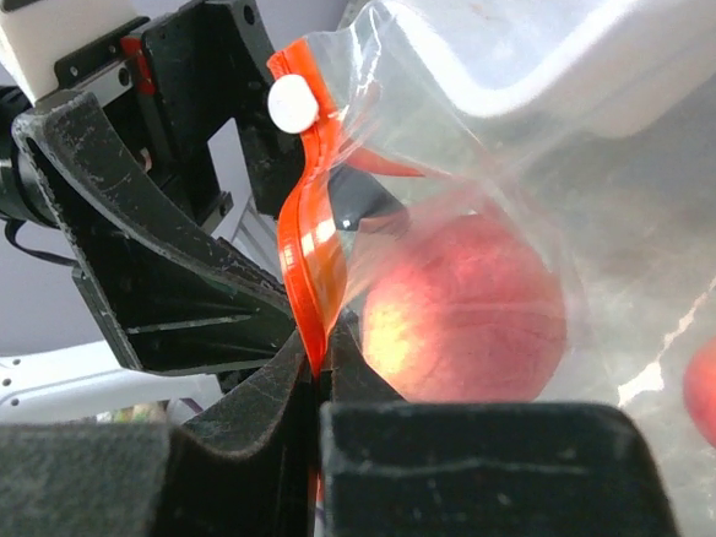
<question>Could you tell me how far apart the spot at pixel x=212, y=426 and the spot at pixel x=141, y=47 really are? [cm] Just the number.</question>
<answer>15.1</answer>
<question>Please tell me the depth of the spot at pixel x=30, y=331 as seen from the camera. [cm] Just the number.</question>
<answer>65.9</answer>
<question>The spot at pixel x=164, y=33 or the spot at pixel x=86, y=134, farther from camera?</question>
<answer>spot at pixel x=164, y=33</answer>
<question>What is the distance between the spot at pixel x=168, y=86 and the spot at pixel x=86, y=134, measured point to point? [cm] Just the number.</question>
<answer>5.7</answer>
<question>So how far away from us is the spot at pixel x=168, y=86 in this picture? [cm] Just the number.</question>
<answer>18.9</answer>
